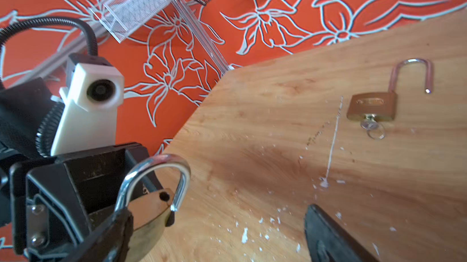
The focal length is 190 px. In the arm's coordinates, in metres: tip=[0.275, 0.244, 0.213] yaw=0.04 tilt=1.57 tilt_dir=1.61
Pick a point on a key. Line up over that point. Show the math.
Key: at (369, 123)
Spot straight below the gripper: below the picture
Gap right in the picture ≈ 0.144 m
Gap up in the picture ≈ 0.181 m
Picture right, in the arm's axes = (cos(yaw), sin(yaw)) = (cos(0.04), sin(0.04)) = (0.999, 0.040)
Picture up, in the arm's axes = (-sin(yaw), cos(yaw)) = (-0.040, 0.999)
Move = gap right × picture right + gap up × picture up = 0.144 × (0.999, 0.040) + 0.181 × (-0.040, 0.999) = (0.137, 0.187) m
New position = tip + move = (0.275, 0.244) + (0.137, 0.187) = (0.412, 0.431) m
Distance to move = √(0.137² + 0.187²) = 0.232 m
Lined up before the move (within 0.02 m)? 0.232 ≥ 0.02, so no
